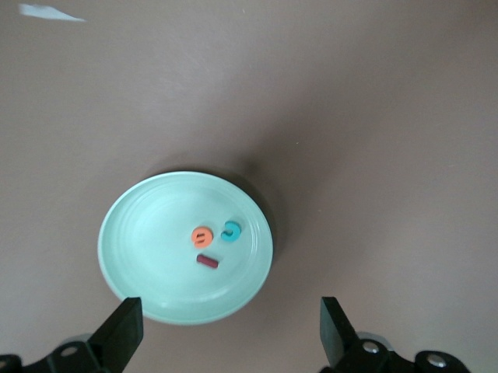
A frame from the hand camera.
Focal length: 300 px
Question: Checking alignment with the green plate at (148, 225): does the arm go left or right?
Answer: Left.

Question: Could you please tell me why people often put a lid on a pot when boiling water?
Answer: A lid keeps heat in, so the water boils faster.

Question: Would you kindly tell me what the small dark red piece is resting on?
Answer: The small dark red piece is resting on the plate.

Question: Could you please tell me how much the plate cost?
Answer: Sorry, I can't tell.

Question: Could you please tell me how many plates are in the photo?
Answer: Just one plate.

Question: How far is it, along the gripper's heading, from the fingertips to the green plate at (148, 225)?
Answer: 19.0 centimetres along the approach axis.

